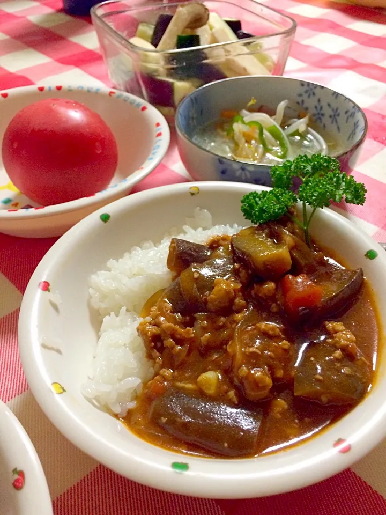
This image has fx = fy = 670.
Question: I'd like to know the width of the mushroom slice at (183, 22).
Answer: approximately 18 mm

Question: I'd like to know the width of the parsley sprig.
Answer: approximately 58 mm

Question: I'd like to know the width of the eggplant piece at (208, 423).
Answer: approximately 21 mm

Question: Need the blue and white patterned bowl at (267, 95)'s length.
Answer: approximately 125 mm

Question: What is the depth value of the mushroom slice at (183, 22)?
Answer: approximately 493 mm

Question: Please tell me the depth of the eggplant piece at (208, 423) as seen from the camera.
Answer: approximately 291 mm

